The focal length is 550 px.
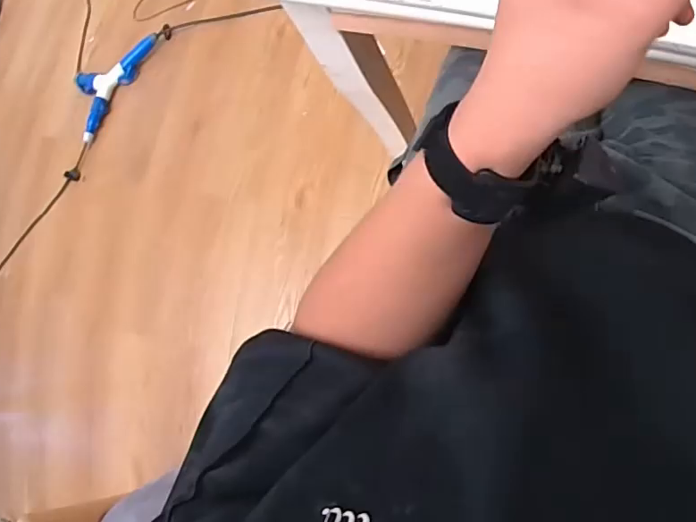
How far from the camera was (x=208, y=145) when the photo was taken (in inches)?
51.20

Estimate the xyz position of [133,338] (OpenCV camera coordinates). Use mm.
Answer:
(-536, 193, 1264)

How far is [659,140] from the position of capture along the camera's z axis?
468 mm

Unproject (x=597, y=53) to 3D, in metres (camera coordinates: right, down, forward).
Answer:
(0.096, -0.083, 0.190)

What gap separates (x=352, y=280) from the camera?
1.113 ft

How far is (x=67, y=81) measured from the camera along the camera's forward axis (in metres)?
1.417

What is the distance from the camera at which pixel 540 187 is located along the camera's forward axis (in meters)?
0.270

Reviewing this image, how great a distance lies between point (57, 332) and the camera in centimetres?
132.8

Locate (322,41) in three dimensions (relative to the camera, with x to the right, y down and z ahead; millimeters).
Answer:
(-46, -278, 677)

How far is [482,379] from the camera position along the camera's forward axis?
27.8cm

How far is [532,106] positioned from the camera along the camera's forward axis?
0.215 metres

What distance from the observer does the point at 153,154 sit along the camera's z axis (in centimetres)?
132.2
